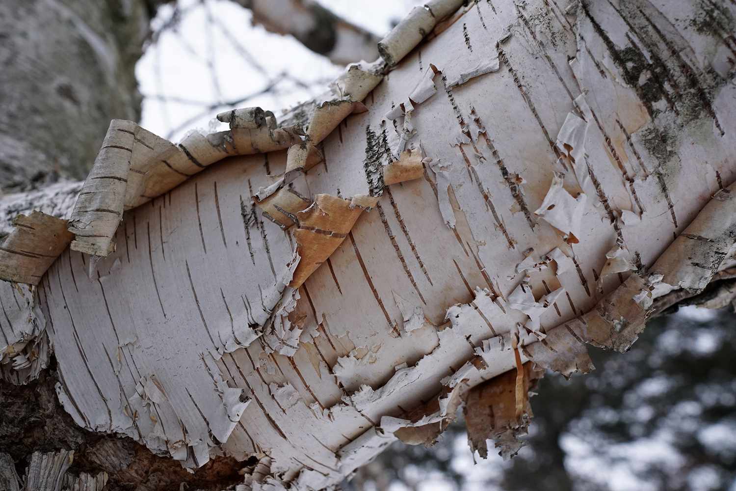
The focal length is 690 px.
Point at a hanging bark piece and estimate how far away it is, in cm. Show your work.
Location: (500, 412)
Edge pixels: (479, 453), (526, 363)
Apparent span = √((526 − 479)² + (453 − 363)²) = 102 px
Real span ≈ 6.0 cm
Distance from the camera = focal length × real span ÷ apparent span = 690 × 6.0 ÷ 102 = 40.6 cm
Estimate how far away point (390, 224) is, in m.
0.347
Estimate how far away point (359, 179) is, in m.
0.354
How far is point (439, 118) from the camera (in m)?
0.349
